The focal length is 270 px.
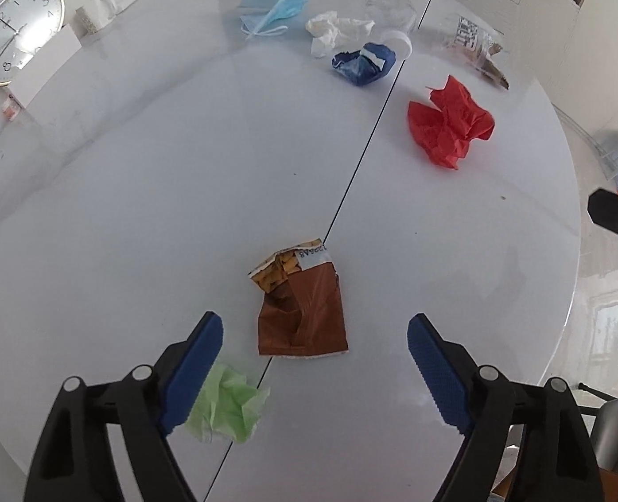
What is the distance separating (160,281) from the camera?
0.542ft

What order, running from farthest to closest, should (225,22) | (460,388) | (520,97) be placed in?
(225,22), (520,97), (460,388)

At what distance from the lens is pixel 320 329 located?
5.85 inches

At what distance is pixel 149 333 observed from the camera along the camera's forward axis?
154mm

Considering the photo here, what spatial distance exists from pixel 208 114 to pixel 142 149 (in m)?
0.07

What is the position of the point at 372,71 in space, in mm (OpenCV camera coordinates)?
(57, -162, 203)

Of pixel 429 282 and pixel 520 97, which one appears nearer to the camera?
pixel 429 282

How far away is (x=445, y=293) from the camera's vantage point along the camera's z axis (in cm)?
16.1

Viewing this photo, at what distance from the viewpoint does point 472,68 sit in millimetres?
237

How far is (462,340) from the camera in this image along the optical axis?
0.15m

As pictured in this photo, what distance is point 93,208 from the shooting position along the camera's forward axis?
7.19 inches

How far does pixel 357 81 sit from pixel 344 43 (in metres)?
0.06

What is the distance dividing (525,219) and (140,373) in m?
0.27

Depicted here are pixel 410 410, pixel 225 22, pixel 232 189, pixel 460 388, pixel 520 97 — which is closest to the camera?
pixel 460 388

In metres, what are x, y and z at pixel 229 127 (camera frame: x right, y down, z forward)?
(-0.066, -0.101, 0.201)

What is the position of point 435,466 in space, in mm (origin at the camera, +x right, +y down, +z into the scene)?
(85, 146, 126)

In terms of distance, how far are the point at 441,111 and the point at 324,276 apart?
0.563 ft

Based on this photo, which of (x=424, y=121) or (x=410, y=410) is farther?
(x=424, y=121)

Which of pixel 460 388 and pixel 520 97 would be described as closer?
pixel 460 388

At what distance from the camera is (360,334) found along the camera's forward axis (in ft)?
0.51

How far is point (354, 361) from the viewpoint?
151 mm

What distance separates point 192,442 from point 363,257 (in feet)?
0.55

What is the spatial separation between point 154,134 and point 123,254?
113 mm
